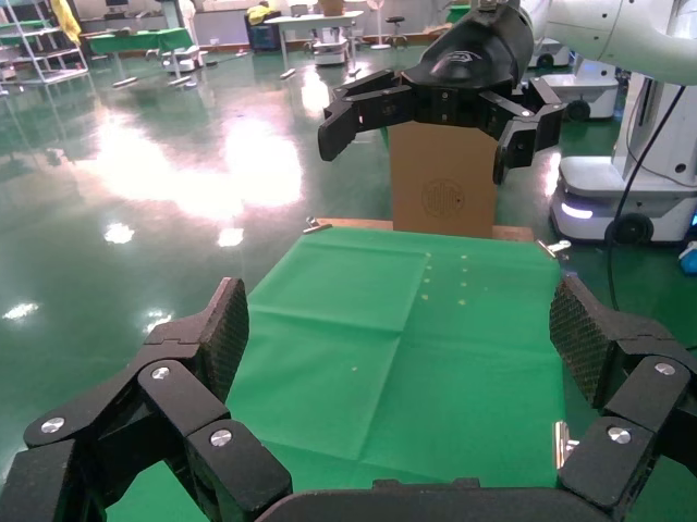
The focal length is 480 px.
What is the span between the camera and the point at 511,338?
0.819m

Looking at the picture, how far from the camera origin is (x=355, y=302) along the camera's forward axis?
0.904m

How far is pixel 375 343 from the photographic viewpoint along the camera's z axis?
0.813 metres

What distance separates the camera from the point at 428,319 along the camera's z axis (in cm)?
86.5

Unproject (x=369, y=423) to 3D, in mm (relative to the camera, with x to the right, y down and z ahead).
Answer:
(31, 232, 671)

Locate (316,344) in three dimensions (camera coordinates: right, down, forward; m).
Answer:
(-0.054, 0.142, 0.808)

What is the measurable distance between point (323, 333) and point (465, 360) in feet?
0.808

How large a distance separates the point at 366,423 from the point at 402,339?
0.188 meters

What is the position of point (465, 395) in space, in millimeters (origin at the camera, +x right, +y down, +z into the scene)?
(179, 206, 713)

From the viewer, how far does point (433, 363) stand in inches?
30.30

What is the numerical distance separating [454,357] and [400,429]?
0.575ft

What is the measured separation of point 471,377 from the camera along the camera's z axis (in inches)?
29.31

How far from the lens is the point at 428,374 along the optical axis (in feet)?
2.465

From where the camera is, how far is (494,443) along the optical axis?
25.09 inches

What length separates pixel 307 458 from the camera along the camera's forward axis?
625 millimetres
